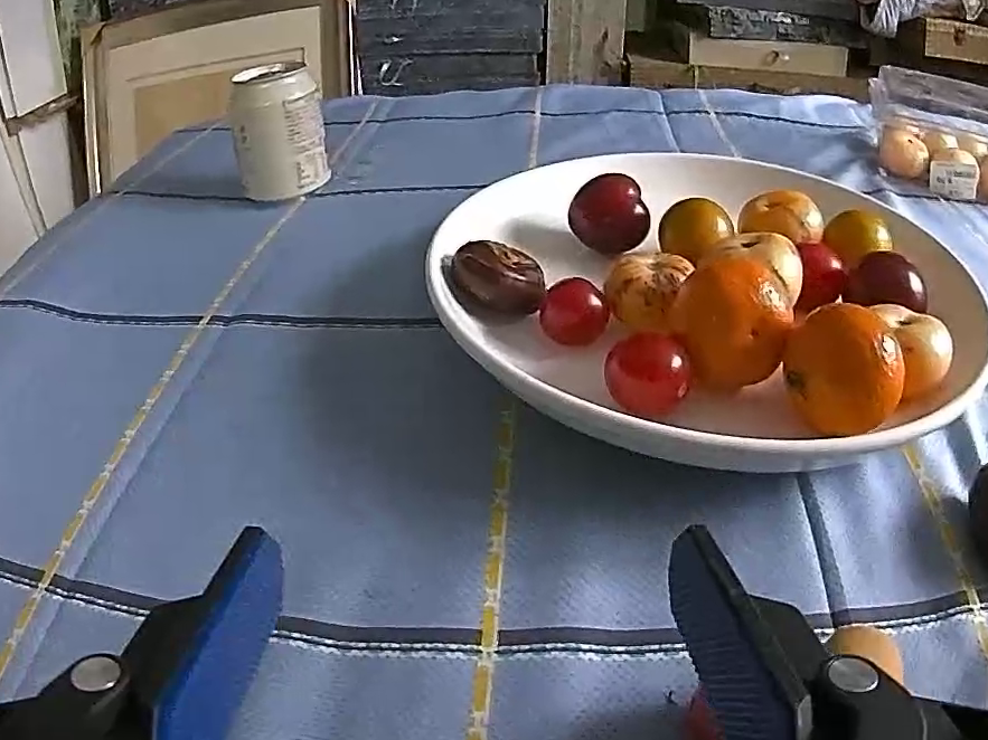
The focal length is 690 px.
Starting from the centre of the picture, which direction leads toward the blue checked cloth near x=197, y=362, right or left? left
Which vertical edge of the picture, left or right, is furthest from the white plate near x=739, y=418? left
